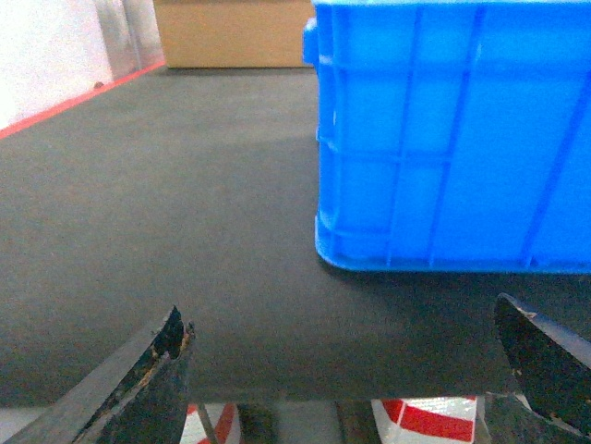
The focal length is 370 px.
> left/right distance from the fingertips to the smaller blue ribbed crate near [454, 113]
Right by 68mm
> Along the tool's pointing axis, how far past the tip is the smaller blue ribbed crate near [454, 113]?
116mm
